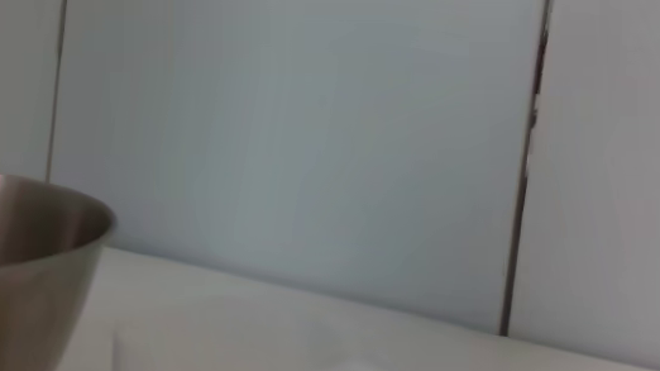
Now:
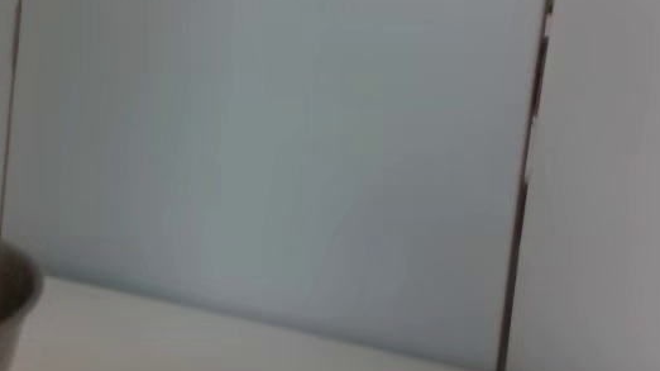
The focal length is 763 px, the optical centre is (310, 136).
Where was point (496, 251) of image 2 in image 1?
[500, 225]
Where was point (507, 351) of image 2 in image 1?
[509, 316]
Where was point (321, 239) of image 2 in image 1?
[341, 216]
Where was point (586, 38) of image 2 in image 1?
[581, 33]
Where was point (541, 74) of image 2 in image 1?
[541, 65]
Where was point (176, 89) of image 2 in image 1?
[209, 79]
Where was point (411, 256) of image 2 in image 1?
[423, 230]
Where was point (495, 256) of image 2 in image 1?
[498, 230]
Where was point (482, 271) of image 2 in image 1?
[487, 244]
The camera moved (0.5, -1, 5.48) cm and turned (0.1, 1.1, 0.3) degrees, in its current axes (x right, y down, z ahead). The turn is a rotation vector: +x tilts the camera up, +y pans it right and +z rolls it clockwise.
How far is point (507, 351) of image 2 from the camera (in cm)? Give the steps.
In image 1: (509, 316)
Lens distortion: small
Without the rotation = (509, 316) rotated by (-0.1, -1.1, -0.3) degrees = (494, 316)
Shift in y = 316 - 351 = -35 px
Pixels from centre = 316 - 136 = 180 px
Depth = (focal length * move down - pixels from centre * move ahead) / shift = (763 * (-1) - 180 * 5.48) / (-35) = (-763 - 986.4) / (-35) = -1749.4 / (-35) = 50.0 cm
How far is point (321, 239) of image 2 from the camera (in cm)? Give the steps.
In image 1: (341, 216)
Lens distortion: small
Without the rotation = (341, 216) rotated by (-0.1, -1.1, -0.3) degrees = (327, 217)
Shift in y = 217 - 239 = -22 px
Pixels from centre = 217 - 136 = 81 px
Depth = (focal length * move down - pixels from centre * move ahead) / shift = (763 * (-1) - 81 * 5.48) / (-22) = (-763 - 443.88) / (-22) = -1206.88 / (-22) = 54.9 cm
